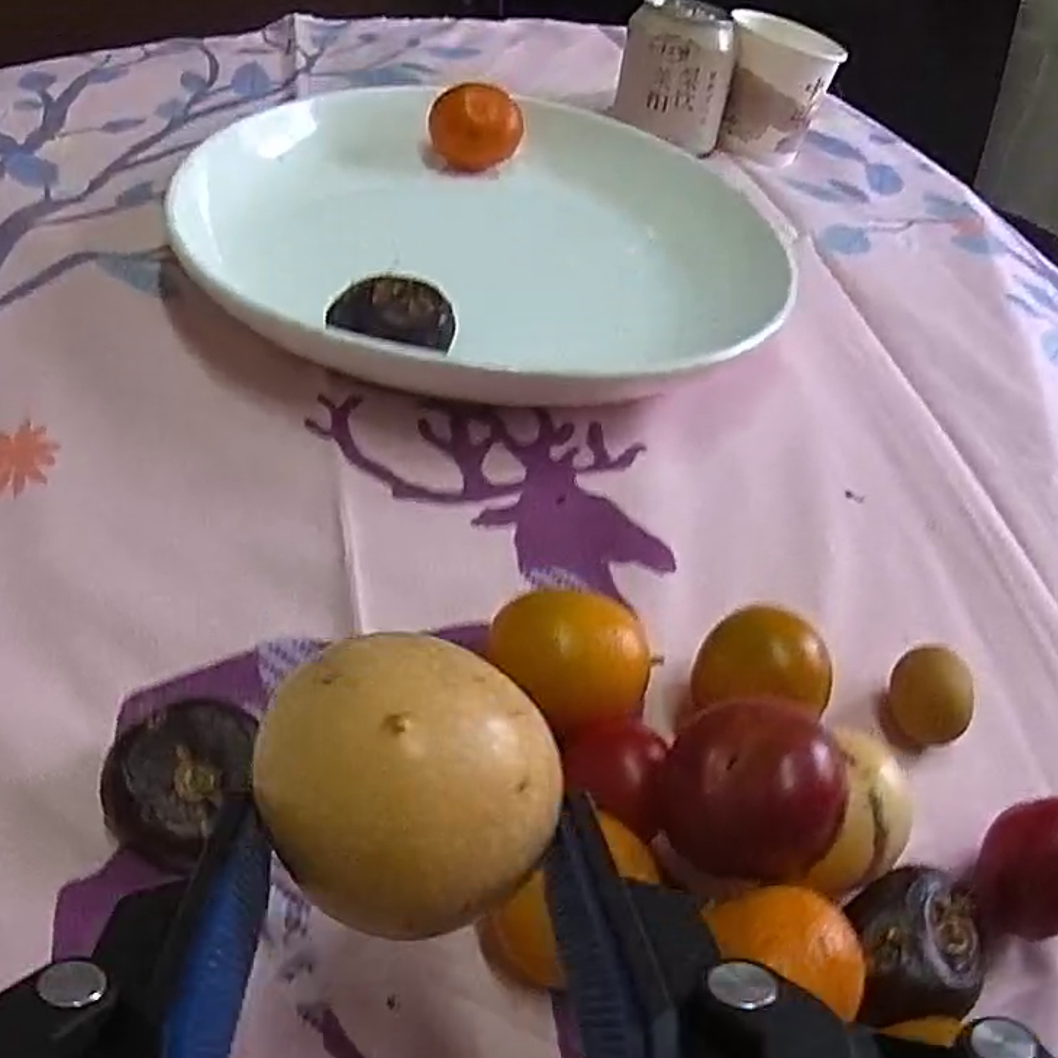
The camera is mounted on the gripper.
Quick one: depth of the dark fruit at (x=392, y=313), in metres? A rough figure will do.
0.28 m
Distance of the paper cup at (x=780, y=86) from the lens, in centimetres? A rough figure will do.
42 cm
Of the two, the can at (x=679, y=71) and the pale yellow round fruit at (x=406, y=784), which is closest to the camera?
The pale yellow round fruit
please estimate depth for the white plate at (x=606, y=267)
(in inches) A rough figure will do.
14 in
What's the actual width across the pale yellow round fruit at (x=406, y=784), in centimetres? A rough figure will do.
4 cm
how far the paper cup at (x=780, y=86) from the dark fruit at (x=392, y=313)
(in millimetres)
333 mm
